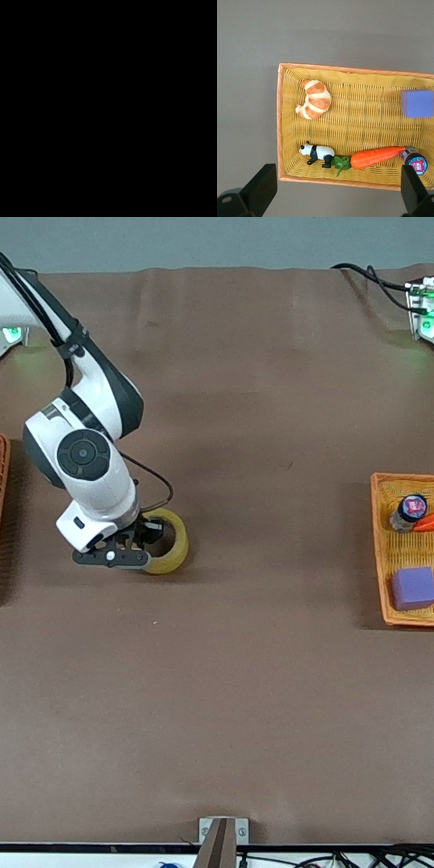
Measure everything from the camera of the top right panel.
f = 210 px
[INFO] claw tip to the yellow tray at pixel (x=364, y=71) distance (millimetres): 342
